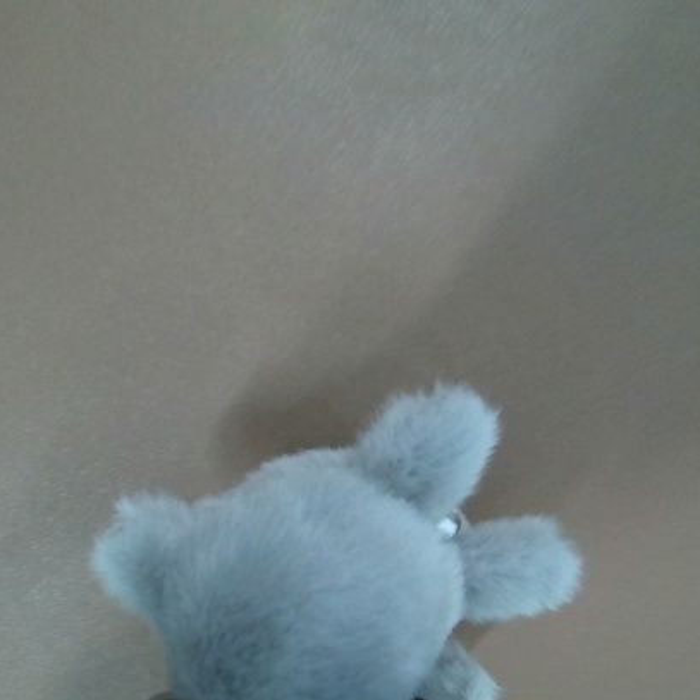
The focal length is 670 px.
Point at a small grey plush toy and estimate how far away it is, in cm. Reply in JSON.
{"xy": [305, 594], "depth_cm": 10.7}
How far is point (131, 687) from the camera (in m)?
0.188
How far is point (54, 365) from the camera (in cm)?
17.3
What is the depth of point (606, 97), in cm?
16.7
